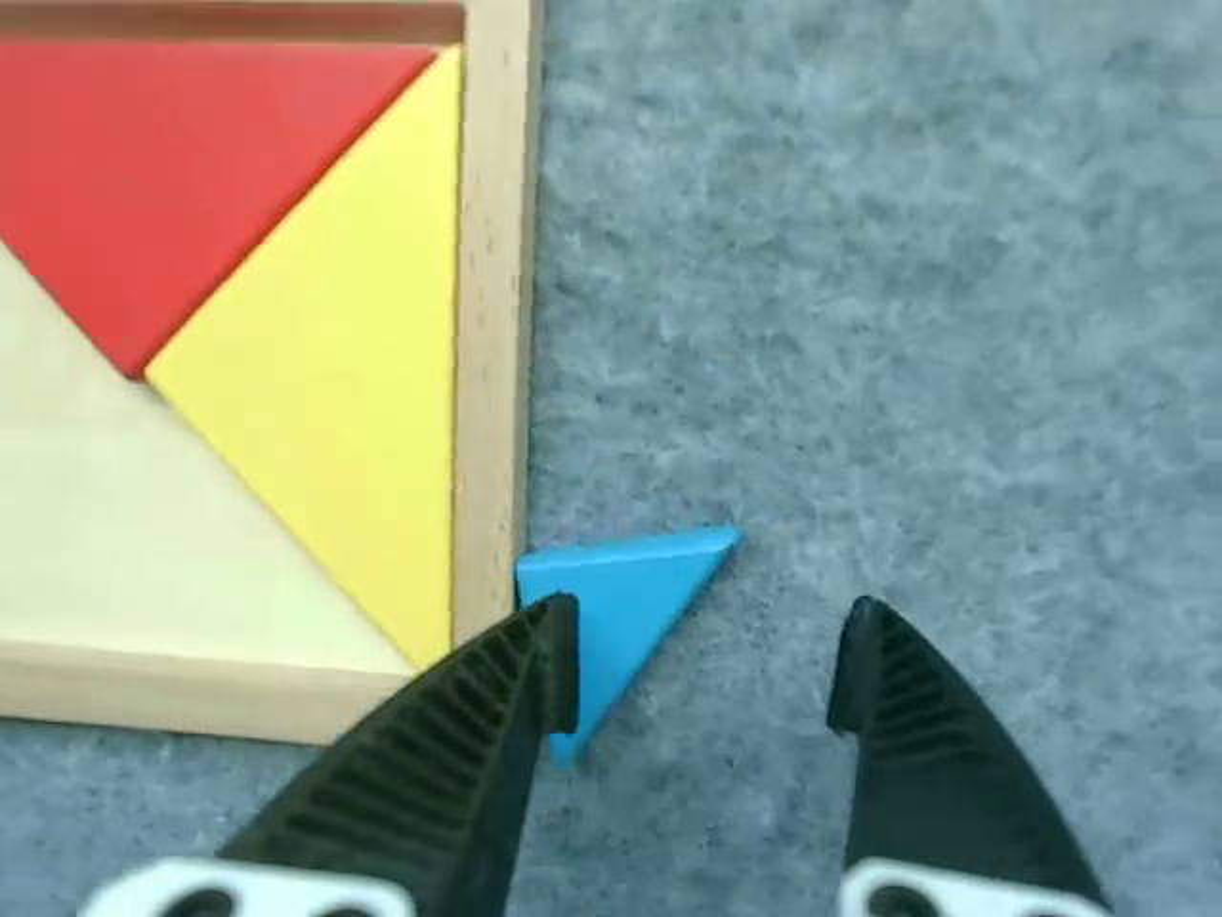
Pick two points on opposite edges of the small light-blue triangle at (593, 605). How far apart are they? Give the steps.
True span ≈ 2.4 cm
Endpoints: (528, 555), (654, 652)
Apparent span = √((654 - 528)² + (652 - 555)²) = 159 px
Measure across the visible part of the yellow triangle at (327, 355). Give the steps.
True span ≈ 4.5 cm
Endpoints: (161, 352), (453, 358)
Apparent span = √((453 - 161)² + (358 - 352)²) = 292 px
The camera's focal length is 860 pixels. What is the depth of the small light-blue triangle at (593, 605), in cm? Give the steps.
Depth = focal length × true span / apparent span = 860 × 2.4 / 159 = 13.0 cm
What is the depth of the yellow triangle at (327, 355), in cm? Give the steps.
Depth = focal length × true span / apparent span = 860 × 4.5 / 292 = 13.3 cm
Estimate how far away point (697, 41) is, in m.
0.125
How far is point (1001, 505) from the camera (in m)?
0.128
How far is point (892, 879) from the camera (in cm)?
7.4
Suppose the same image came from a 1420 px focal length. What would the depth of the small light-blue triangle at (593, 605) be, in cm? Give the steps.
Depth = focal length × true span / apparent span = 1420 × 2.4 / 159 = 21.4 cm
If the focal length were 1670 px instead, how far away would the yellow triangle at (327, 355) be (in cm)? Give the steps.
Depth = focal length × true span / apparent span = 1670 × 4.5 / 292 = 25.7 cm
